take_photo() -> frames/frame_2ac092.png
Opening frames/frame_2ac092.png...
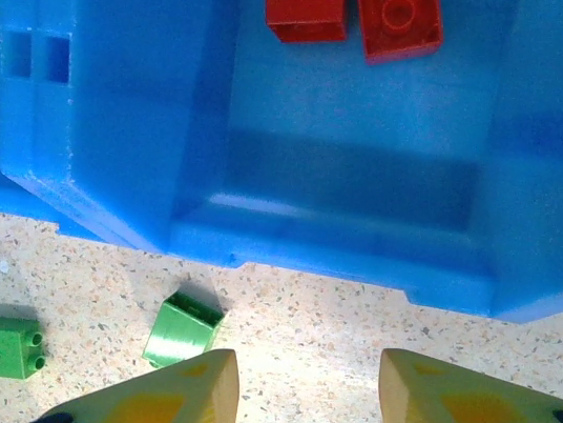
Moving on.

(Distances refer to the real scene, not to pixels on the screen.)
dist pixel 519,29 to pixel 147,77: 15.4 centimeters
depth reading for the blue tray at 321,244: 16.1 centimeters
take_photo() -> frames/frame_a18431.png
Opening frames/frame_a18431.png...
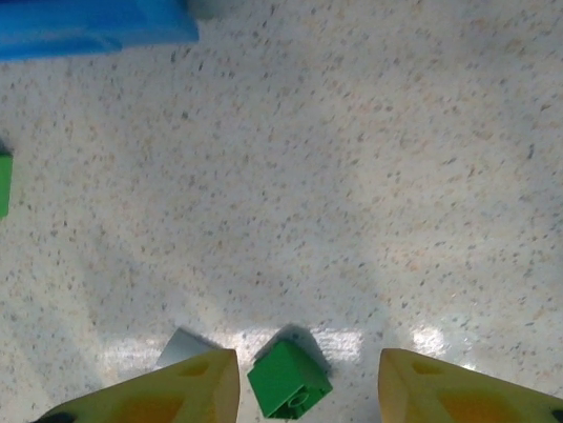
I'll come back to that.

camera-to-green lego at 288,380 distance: 22.6 centimeters
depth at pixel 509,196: 22.0 centimeters
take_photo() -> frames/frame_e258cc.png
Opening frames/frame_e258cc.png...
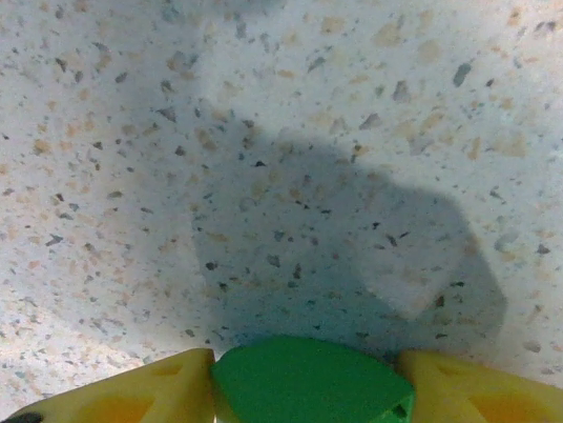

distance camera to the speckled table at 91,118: 8.1 centimeters
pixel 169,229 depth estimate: 8.8 centimeters
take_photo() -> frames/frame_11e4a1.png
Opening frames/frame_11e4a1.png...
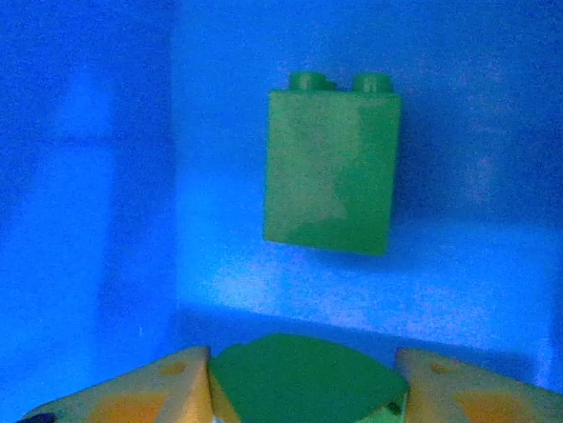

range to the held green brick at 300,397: 7.8 centimeters
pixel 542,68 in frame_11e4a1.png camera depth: 10.9 centimeters
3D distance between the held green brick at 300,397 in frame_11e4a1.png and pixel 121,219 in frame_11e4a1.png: 7.6 centimeters
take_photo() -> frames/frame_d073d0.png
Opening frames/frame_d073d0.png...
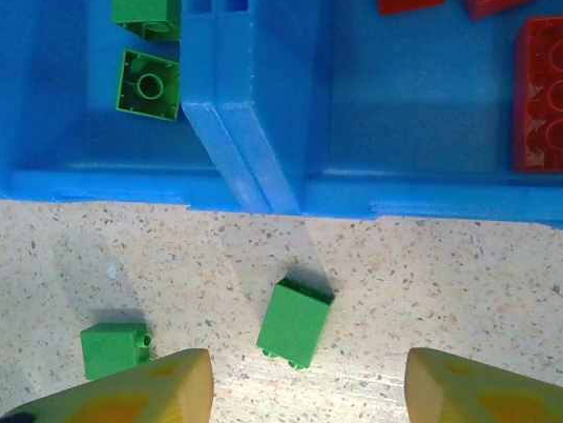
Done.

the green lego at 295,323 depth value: 21.7 centimeters
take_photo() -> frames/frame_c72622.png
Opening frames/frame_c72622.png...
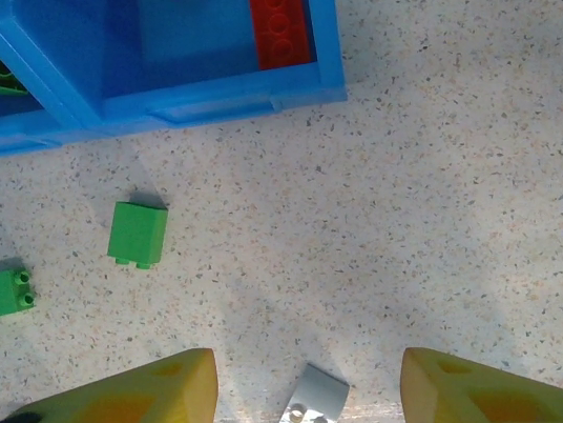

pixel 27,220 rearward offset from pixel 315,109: 4.4 centimeters
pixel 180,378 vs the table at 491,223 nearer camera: pixel 180,378
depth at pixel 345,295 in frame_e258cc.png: 8.4 centimeters
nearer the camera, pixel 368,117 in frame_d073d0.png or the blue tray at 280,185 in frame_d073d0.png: the blue tray at 280,185 in frame_d073d0.png
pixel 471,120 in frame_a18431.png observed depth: 21.7 centimeters
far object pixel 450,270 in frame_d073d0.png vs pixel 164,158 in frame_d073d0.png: pixel 164,158 in frame_d073d0.png
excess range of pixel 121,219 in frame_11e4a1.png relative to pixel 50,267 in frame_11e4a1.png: 2.2 centimeters
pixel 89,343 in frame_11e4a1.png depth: 11.5 centimeters
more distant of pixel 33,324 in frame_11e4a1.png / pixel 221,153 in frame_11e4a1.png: pixel 221,153 in frame_11e4a1.png
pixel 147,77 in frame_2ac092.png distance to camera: 13.3 centimeters
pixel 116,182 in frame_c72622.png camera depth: 30.2 centimeters
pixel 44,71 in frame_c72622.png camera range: 21.1 centimeters
